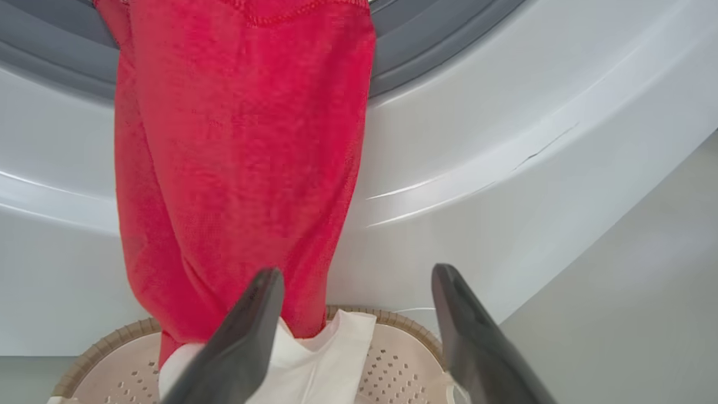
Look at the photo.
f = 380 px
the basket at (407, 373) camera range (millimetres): 314
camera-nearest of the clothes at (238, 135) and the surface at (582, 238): clothes at (238, 135)
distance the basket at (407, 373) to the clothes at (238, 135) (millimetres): 254
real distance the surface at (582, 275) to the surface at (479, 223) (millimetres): 458
